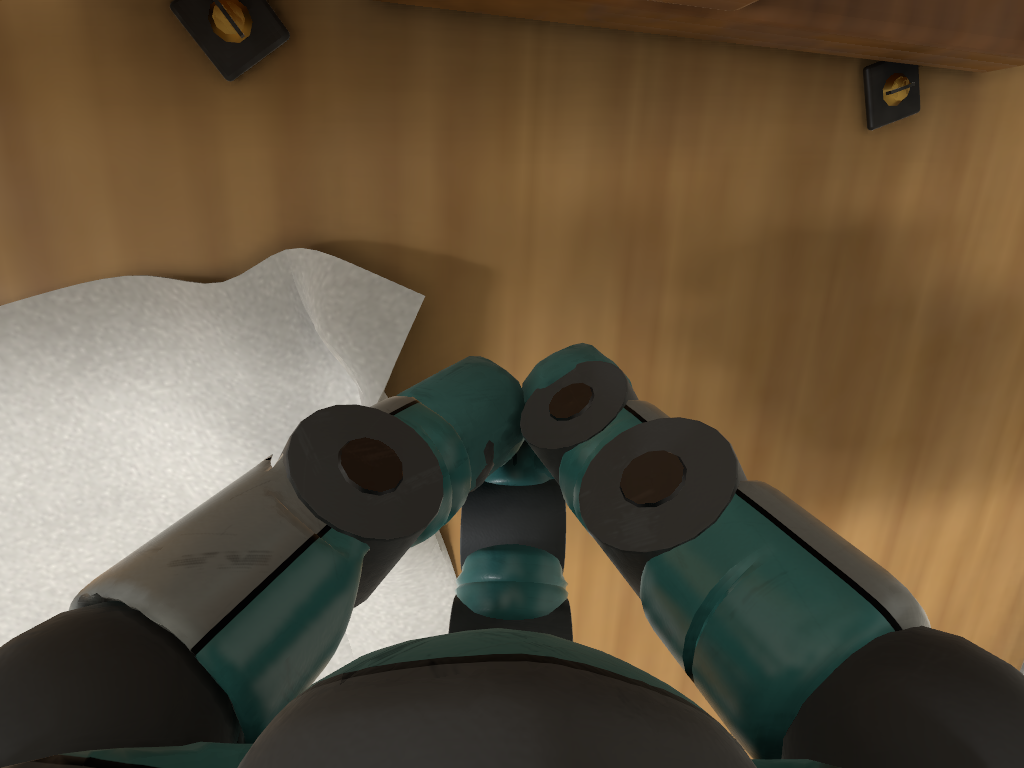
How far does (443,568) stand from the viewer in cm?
22.6

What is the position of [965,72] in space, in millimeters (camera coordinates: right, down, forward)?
(169, -116, 219)

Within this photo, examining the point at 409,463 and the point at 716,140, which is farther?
the point at 716,140

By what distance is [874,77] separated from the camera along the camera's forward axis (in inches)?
8.16

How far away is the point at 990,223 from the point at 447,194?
22.6cm

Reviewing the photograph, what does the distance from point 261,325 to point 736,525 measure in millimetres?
154

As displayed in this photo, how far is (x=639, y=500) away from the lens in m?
0.079

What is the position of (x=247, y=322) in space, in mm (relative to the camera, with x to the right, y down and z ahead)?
(-80, -19, 177)

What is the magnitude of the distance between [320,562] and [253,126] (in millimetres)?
148

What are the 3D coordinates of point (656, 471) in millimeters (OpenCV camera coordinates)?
(20, 12, 81)

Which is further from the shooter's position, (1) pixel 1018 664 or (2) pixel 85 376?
(1) pixel 1018 664

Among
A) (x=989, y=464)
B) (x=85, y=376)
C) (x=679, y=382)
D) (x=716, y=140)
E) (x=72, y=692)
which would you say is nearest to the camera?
(x=72, y=692)

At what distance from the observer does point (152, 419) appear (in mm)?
183

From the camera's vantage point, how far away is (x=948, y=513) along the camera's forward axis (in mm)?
291

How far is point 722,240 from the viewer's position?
21.6 cm

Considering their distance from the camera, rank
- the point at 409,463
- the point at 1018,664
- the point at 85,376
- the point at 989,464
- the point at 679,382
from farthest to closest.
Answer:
the point at 1018,664 > the point at 989,464 > the point at 679,382 > the point at 85,376 > the point at 409,463

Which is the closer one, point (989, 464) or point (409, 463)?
point (409, 463)

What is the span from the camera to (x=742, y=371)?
0.774 feet

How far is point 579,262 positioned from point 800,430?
0.418 ft

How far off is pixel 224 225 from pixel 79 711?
0.155 meters

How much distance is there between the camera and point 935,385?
0.863 ft

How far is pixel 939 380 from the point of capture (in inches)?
10.35

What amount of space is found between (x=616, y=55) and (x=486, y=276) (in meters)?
0.081
